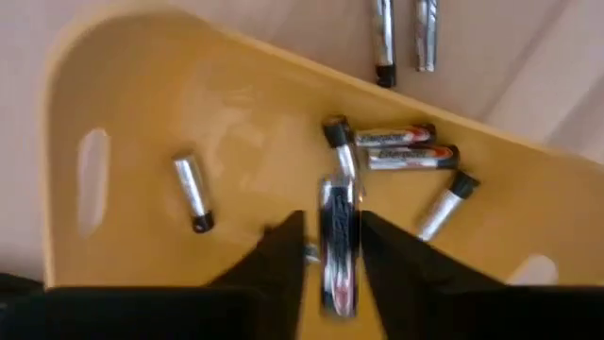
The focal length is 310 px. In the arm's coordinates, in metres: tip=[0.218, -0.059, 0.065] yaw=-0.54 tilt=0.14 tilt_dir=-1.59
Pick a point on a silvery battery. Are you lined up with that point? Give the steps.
Silvery battery: at (337, 236)
Where the gripper would land: (332, 226)
Offset right in the image ≈ 0.000 m
Offset up in the image ≈ 0.002 m
Image right, in the arm's axes = (cos(yaw), sin(yaw)) = (cos(-0.54), sin(-0.54)) = (0.858, -0.514)
Image up, in the arm's axes = (-sin(yaw), cos(yaw)) = (0.514, 0.858)
Move = offset right · image right + offset up · image up = 0.000 · (0.858, -0.514) + 0.002 · (0.514, 0.858) = (0.001, 0.002) m
Target = tip + move = (0.218, -0.059) + (0.001, 0.002) = (0.219, -0.057) m
Distance to move = √(0.001² + 0.002²) = 0.002 m
Lined up (within 0.02 m)? 0.002 < 0.02, so yes
